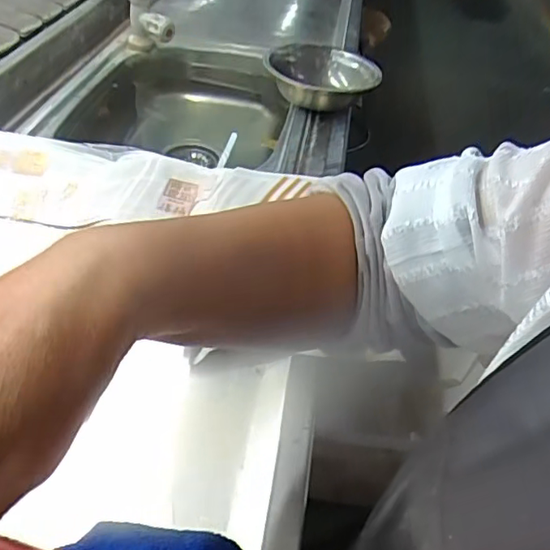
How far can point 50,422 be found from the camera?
18.3 cm

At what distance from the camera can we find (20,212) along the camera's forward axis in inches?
23.06

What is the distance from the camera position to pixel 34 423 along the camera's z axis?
0.586 ft

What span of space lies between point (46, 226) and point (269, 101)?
63.9 cm

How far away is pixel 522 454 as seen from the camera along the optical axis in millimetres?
205

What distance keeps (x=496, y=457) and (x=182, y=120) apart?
75.4cm

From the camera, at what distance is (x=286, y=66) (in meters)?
0.81

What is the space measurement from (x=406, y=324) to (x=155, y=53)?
823 millimetres

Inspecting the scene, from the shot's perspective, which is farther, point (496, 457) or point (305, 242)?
point (305, 242)

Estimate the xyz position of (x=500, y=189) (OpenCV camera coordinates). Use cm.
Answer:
(10.8, -4.1, 27.2)

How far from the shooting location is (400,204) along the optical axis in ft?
1.01

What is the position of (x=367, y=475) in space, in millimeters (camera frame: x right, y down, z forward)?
(156, 336, 954)

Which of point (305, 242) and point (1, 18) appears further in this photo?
point (1, 18)

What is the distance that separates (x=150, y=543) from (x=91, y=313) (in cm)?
15.9

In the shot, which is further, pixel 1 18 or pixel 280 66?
pixel 1 18

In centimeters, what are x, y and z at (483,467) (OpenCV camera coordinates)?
(8.0, 7.4, 21.8)

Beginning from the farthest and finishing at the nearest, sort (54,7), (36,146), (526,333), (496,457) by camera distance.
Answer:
(54,7) > (36,146) > (526,333) > (496,457)

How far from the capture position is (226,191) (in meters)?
0.61

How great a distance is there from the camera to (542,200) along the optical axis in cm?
25.6

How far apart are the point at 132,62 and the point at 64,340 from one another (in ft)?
2.93

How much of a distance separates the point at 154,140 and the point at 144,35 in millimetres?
251

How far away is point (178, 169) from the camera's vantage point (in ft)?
2.07

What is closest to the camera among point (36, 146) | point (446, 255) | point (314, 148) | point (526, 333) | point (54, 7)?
point (526, 333)
